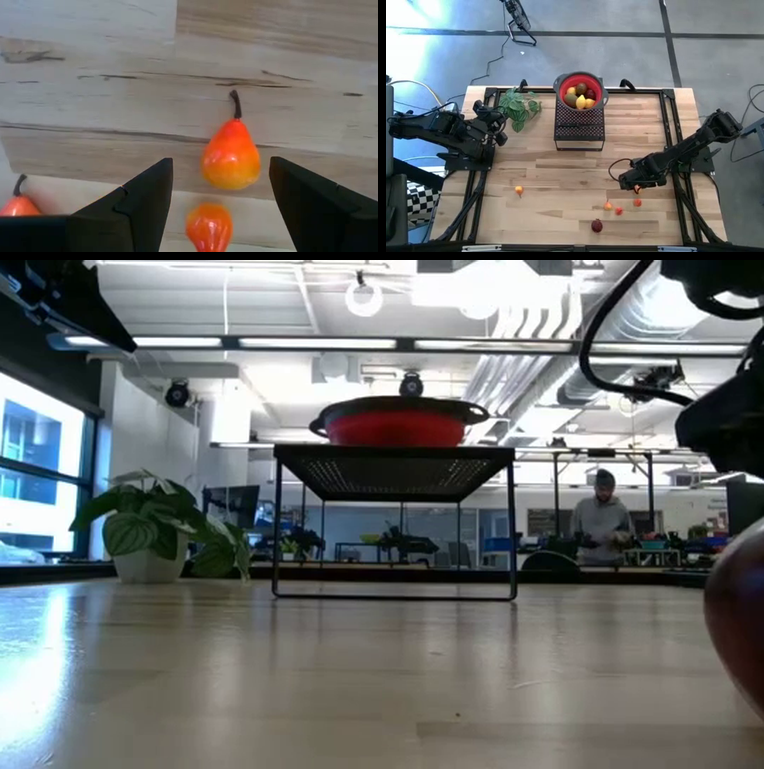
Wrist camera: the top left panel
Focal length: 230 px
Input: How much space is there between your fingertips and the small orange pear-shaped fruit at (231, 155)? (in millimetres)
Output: 5 millimetres.
